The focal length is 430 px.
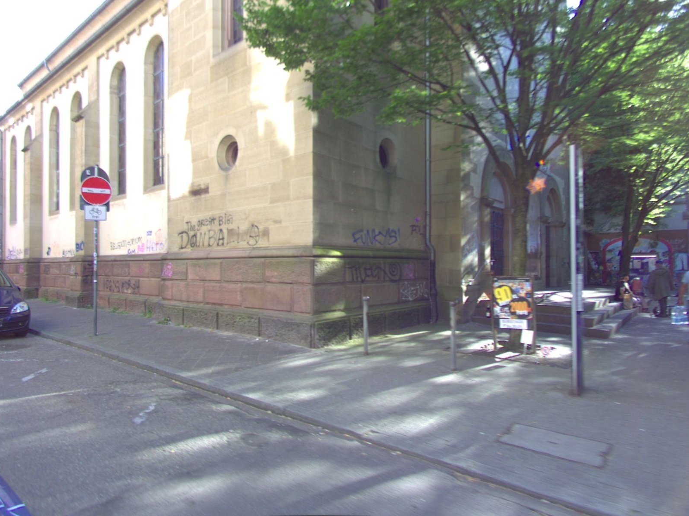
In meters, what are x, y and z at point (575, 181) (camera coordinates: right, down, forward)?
(2.59, -0.83, 4.96)

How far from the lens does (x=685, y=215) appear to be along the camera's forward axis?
26.8 meters

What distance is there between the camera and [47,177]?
1781cm

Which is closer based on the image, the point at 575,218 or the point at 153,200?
the point at 575,218

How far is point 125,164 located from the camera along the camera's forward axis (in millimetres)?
13867

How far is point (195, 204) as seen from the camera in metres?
9.86

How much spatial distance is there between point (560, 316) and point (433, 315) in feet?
8.93

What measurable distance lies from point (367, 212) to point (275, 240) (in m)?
2.03

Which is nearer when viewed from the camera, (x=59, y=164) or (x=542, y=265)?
(x=542, y=265)

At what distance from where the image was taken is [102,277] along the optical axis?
13.9m

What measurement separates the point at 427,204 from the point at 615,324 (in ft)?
16.0

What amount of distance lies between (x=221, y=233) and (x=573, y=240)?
681cm

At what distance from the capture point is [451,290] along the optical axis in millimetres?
10507

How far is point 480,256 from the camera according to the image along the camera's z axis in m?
11.2

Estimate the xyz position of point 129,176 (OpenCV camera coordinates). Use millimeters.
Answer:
(-6684, -2478, 13032)

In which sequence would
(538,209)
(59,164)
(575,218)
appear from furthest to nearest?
1. (59,164)
2. (538,209)
3. (575,218)

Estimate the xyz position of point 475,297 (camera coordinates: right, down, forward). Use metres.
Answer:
(3.21, 0.95, 10.75)

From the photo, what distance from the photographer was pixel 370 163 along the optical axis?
908cm

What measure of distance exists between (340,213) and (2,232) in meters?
22.6

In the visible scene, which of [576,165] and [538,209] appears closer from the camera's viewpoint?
[576,165]

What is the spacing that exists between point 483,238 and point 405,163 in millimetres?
3054

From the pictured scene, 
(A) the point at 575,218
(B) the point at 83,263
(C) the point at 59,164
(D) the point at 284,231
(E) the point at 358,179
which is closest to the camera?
(A) the point at 575,218

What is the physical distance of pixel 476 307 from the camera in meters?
10.8
